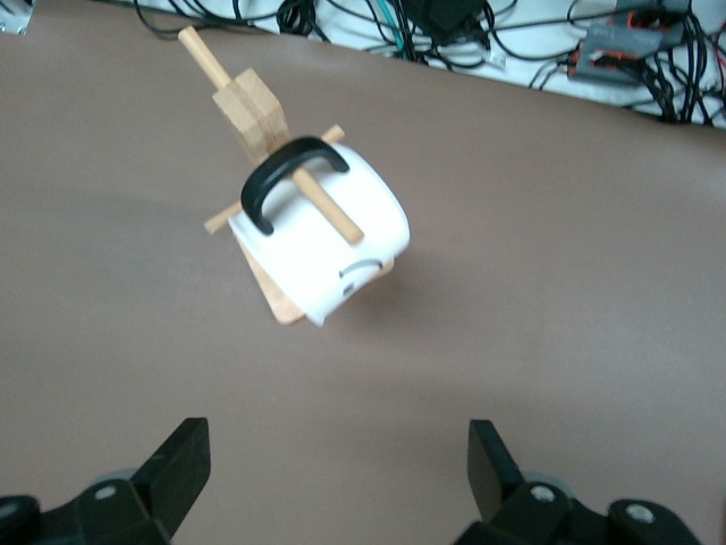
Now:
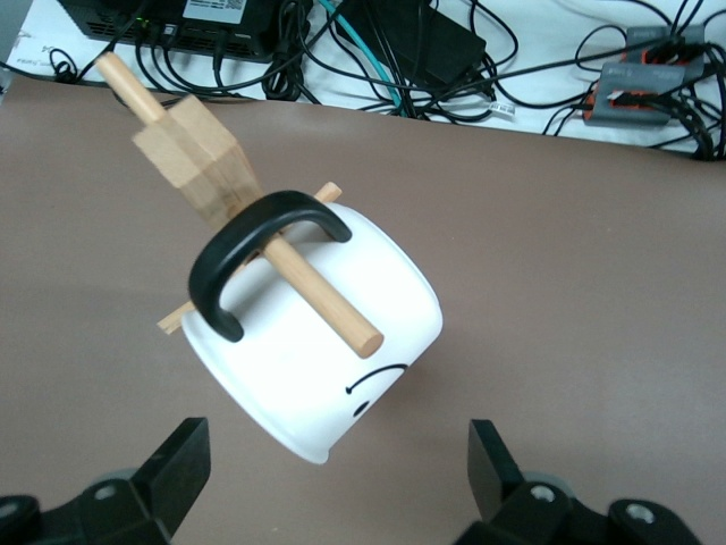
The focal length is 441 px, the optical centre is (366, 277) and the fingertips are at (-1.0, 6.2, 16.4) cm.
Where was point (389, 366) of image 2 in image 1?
[369, 260]
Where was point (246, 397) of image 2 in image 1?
[272, 273]
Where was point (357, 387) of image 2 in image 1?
[347, 275]
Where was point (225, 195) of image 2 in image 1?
[267, 137]
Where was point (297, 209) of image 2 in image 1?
[314, 149]
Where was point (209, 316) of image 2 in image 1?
[254, 217]
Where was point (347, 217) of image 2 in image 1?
[347, 155]
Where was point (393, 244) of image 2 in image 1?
[379, 179]
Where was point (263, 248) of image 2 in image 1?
[291, 174]
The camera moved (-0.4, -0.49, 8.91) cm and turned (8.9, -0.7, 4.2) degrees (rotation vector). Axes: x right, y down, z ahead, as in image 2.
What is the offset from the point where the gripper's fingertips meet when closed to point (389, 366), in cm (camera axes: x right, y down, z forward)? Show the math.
Match in image 1: (369, 260)
Lens distortion: small
With the camera's turn undone = (369, 260) rotated by (-8.9, 0.7, -4.2) degrees = (376, 328)
Parallax in y = 328 - 366 = -38 px
Pixels from centre = 328 - 277 = 51 px
Depth = (focal length * move down - pixels from centre * move ahead) / parallax = (441 * (-0.49) - 51 * 8.91) / (-38) = (-216.09 - 454.41) / (-38) = -670.5 / (-38) = 17.6 cm
Right of the camera = (x - centre x) * depth / focal length = (389 - 366) * 17.6 / 441 = 0.9 cm
Down from the camera = (y - centre y) * depth / focal length = (366 - 277) * 17.6 / 441 = 3.6 cm
From the fingertips = (right, down, depth) - fingertips = (0.9, 3.6, 17.6) - (-1.0, 6.2, 16.4) = (1.9, -2.6, 1.2) cm
Between the fingers? no
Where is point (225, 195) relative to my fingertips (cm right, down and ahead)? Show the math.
Match in image 1: (267, 137)
Lens distortion: small
With the camera's turn undone = (267, 137) rotated by (-8.9, 0.7, -4.2) degrees = (269, 217)
Parallax in x = 269 - 225 = 44 px
Pixels from centre = 269 - 366 = -97 px
Depth = (focal length * move right - pixels from centre * move ahead) / parallax = (441 * (-0.4) - (-97) * 8.91) / 44 = (-176.4 - (-864.27)) / 44 = 687.87 / 44 = 15.6 cm
Right of the camera = (x - centre x) * depth / focal length = (225 - 366) * 15.6 / 441 = -5.0 cm
Down from the camera = (y - centre y) * depth / focal length = (195 - 277) * 15.6 / 441 = -2.9 cm
From the fingertips = (right, down, depth) - fingertips = (-5.0, -2.9, 15.6) - (-1.0, 6.2, 16.4) = (-4.0, -9.1, -0.8) cm
Between the fingers? no
